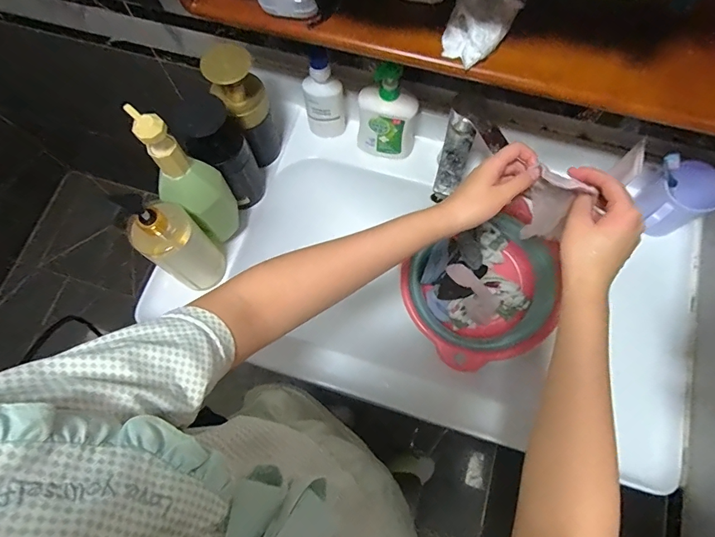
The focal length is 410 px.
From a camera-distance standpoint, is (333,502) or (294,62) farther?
(294,62)

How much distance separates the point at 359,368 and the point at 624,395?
424 millimetres

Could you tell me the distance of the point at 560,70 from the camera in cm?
47.2

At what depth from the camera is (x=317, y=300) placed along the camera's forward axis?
0.393m

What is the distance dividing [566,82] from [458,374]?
1.469 ft

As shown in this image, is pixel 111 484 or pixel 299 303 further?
pixel 299 303

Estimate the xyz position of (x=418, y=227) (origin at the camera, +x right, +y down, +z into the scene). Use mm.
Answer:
(60, -41, 409)

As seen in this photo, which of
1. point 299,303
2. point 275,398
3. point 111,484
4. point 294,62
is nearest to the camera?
point 111,484

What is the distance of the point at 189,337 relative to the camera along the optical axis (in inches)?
12.02

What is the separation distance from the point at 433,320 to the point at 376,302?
115mm

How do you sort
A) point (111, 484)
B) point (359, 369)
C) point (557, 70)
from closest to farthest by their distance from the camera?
point (111, 484)
point (557, 70)
point (359, 369)

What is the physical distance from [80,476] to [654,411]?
718 mm

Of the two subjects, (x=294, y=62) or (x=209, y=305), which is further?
(x=294, y=62)

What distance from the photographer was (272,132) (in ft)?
2.330

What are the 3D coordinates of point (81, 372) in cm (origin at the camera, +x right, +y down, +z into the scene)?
(-16.7, 6.3, 25.1)

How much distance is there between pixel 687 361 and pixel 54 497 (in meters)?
0.757

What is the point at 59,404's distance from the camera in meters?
0.217

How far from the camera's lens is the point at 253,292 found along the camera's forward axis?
364 millimetres

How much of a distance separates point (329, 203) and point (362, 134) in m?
0.149

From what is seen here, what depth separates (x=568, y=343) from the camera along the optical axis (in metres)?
0.359

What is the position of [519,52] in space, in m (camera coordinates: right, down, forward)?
(0.189, -0.251, 0.481)

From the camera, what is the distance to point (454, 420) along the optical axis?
60.6 cm

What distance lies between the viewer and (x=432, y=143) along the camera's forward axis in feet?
2.483
